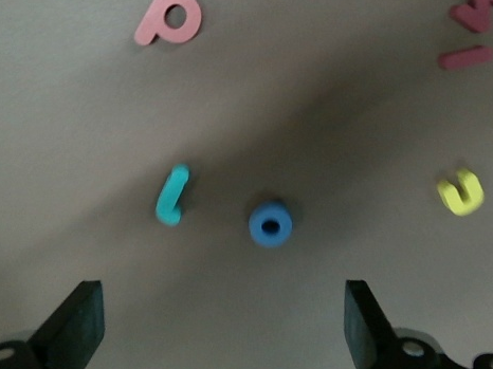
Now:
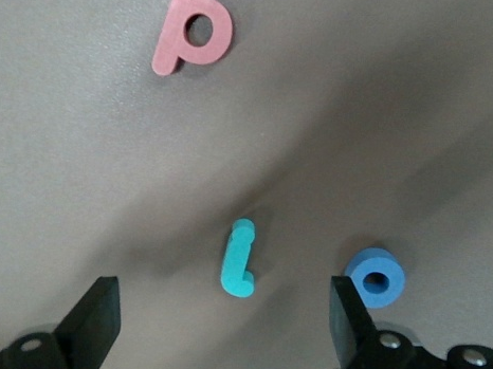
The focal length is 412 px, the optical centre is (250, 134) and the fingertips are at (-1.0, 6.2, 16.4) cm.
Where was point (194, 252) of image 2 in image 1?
[138, 184]
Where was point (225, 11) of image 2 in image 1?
[198, 6]
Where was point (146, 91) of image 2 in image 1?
[124, 53]
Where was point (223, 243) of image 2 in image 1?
[163, 181]
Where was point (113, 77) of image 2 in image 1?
[100, 37]
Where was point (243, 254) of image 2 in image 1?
[177, 191]
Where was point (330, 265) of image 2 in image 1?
[240, 210]
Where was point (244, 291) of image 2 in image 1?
[172, 220]
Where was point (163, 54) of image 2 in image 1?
[145, 29]
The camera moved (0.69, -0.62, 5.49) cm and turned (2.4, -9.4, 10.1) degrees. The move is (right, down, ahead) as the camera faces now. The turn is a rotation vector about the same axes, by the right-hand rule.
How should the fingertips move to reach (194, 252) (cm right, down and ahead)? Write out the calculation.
Same point in image 1: (138, 184)
Lens distortion: small
With the camera's turn undone = (138, 184) rotated by (-2.4, 9.4, -10.1) degrees = (219, 213)
Shift in y = 213 − 252 = -39 px
Pixels from centre = 213 − 134 = 79 px
Depth = (focal length × move down − pixels from centre × move ahead) / shift = (412 × (-0.62) − 79 × 5.49) / (-39) = (-255.44 − 433.71) / (-39) = -689.15 / (-39) = 17.7 cm
Right of the camera = (x − centre x) × depth / focal length = (194 − 250) × 17.7 / 412 = -2.4 cm
Down from the camera = (y − centre y) × depth / focal length = (252 − 134) × 17.7 / 412 = 5.1 cm
From the fingertips = (right, down, depth) − fingertips = (-2.4, 5.1, 17.7) − (-1.0, 6.2, 16.4) = (-1.4, -1.1, 1.3) cm
If I closed now, would that point be between the fingertips? maybe
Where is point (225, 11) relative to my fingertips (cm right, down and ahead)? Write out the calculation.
Same point in image 1: (198, 6)
Lens distortion: small
With the camera's turn undone = (198, 6) rotated by (-2.4, 9.4, -10.1) degrees = (246, 31)
Shift in x = 246 − 225 = 21 px
Pixels from centre = 246 − 250 = -4 px
Depth = (focal length × move right − pixels from centre × move ahead) / shift = (412 × 0.69 − (-4) × 5.49) / 21 = (284.28 − (-21.96)) / 21 = 306.24 / 21 = 14.6 cm
Right of the camera = (x − centre x) × depth / focal length = (225 − 250) × 14.6 / 412 = -0.9 cm
Down from the camera = (y − centre y) × depth / focal length = (11 − 134) × 14.6 / 412 = -4.4 cm
From the fingertips = (right, down, depth) − fingertips = (-0.9, -4.4, 14.6) − (-1.0, 6.2, 16.4) = (0.1, -10.6, -1.8) cm
If I closed now, would that point be between the fingertips? no
